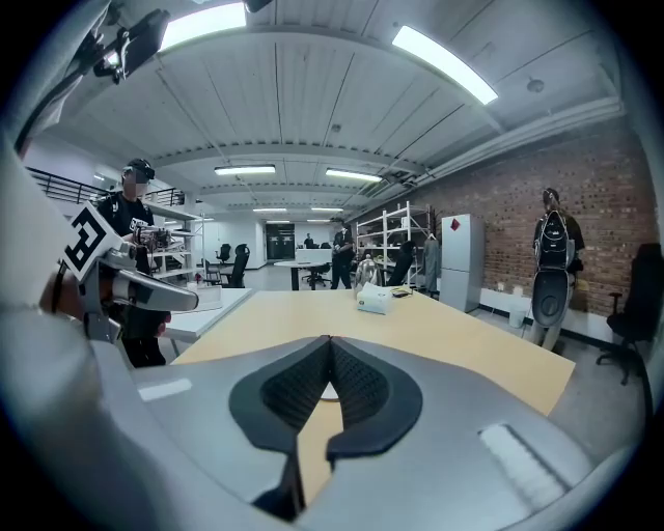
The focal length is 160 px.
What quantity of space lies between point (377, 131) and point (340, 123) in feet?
1.919

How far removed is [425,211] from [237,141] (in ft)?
13.001

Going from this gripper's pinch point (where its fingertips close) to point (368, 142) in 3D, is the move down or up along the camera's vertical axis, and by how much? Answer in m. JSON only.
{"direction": "up", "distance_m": 2.115}

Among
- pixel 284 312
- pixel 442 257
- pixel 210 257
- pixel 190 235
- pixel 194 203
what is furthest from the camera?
pixel 210 257

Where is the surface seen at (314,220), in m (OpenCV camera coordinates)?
(-0.625, -1.373, 5.193)

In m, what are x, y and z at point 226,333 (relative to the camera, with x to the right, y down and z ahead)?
(-0.351, 0.240, 0.431)

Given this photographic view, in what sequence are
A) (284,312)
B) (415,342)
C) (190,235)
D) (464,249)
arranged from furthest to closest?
(190,235), (464,249), (284,312), (415,342)

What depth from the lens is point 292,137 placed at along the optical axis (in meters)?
2.141

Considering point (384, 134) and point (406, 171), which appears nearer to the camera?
point (384, 134)

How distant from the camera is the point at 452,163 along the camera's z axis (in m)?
2.052

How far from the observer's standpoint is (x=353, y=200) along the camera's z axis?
476.5cm

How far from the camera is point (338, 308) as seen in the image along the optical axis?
2.262ft

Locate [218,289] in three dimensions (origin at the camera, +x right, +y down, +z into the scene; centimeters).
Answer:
(-69.0, 17.5, 81.1)

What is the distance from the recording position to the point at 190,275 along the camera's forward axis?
3.154m

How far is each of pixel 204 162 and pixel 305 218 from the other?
10.717 ft

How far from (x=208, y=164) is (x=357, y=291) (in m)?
3.777

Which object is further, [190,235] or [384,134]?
[190,235]

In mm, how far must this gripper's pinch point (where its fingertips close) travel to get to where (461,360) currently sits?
416

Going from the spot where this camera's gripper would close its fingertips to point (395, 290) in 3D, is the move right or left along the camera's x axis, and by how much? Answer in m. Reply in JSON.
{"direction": "right", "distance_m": 0.382}

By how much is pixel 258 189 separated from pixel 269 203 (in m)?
0.724

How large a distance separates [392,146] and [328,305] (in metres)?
3.025

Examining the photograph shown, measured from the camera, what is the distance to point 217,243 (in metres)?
4.340

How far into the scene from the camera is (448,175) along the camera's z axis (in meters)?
2.500

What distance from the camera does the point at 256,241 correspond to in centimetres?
461.7

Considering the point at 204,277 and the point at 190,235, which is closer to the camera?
the point at 190,235

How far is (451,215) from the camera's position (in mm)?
2571

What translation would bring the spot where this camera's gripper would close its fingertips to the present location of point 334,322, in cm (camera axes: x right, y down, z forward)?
(1.2, 17.5, 45.2)
